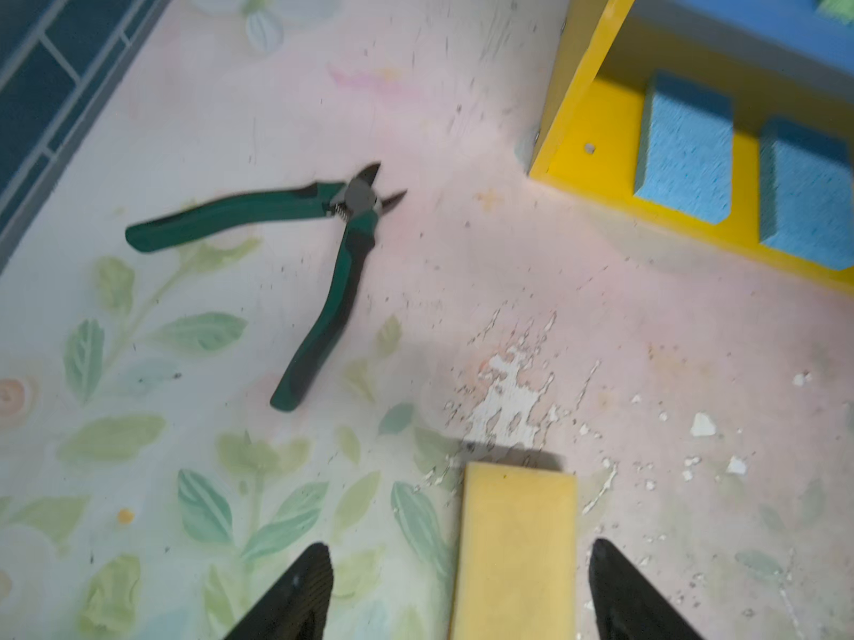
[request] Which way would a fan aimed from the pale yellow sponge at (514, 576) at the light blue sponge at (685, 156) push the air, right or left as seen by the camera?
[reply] right
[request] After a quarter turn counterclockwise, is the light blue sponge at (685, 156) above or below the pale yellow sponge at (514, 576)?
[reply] above
